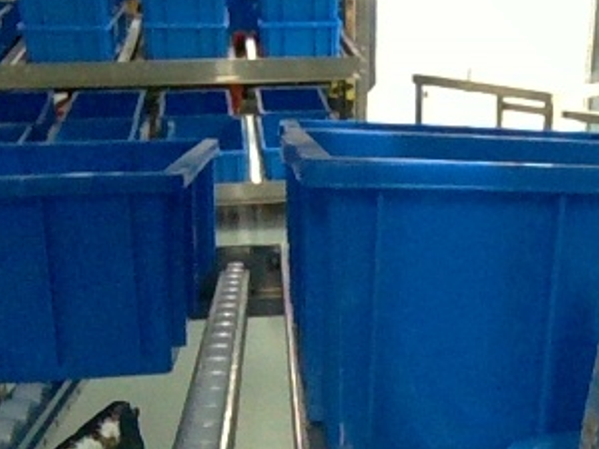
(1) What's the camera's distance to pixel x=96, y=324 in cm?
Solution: 67.7
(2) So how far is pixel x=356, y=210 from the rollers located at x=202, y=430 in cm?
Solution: 24.0
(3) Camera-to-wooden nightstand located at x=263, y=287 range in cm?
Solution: Not in view
